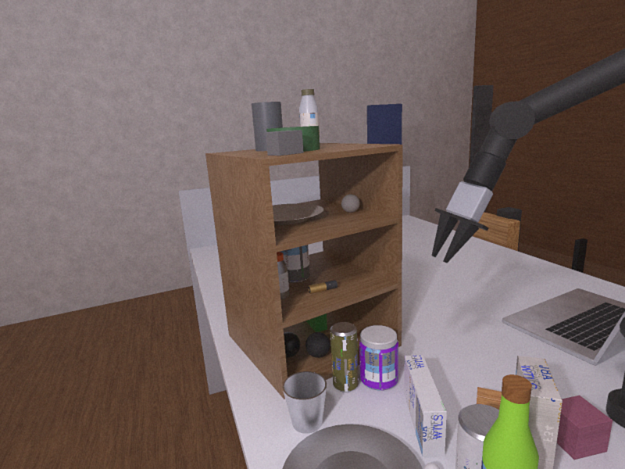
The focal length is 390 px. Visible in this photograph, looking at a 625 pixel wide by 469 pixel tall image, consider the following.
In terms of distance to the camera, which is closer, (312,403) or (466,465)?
(466,465)

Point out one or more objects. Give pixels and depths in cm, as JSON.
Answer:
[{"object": "ball", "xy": [317, 345], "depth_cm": 87.2}, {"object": "battery", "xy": [322, 287], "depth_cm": 86.8}, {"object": "block", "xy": [284, 142], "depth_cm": 71.8}, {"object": "plate", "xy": [294, 213], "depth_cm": 94.0}]

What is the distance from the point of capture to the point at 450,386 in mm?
795

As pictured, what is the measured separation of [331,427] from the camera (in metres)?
0.686

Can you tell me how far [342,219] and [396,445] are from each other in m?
0.446

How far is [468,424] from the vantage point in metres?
0.550

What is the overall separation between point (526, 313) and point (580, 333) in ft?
0.423

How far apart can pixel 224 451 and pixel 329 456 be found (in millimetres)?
1238

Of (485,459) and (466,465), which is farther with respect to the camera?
(466,465)

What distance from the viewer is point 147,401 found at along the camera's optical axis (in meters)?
2.009

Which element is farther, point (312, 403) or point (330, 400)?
point (330, 400)

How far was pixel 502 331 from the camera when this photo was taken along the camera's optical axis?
982mm

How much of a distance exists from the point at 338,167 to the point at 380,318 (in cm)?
39.5

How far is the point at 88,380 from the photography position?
7.256 feet

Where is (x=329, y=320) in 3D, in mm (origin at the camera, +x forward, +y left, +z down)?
(1062, -45, 233)

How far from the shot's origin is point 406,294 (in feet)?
4.007

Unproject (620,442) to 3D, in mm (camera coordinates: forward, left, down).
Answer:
(641, -503, 338)

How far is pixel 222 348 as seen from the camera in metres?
0.983
